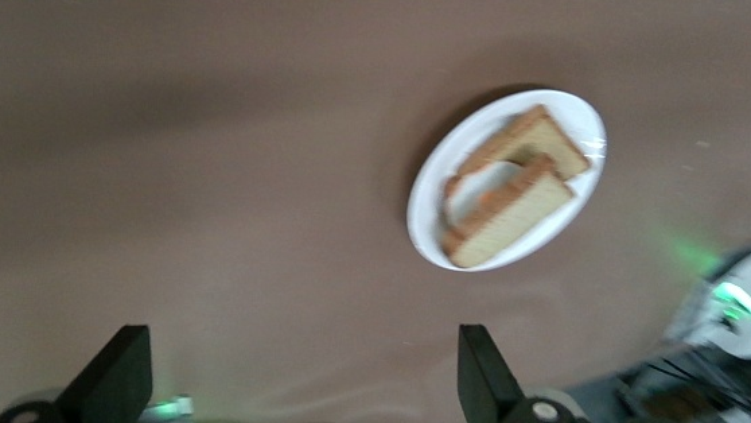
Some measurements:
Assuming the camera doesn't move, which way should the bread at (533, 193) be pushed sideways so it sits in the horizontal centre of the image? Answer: Left
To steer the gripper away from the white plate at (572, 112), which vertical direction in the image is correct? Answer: Down
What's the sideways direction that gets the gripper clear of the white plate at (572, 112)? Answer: Left
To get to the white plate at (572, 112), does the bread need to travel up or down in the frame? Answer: Up
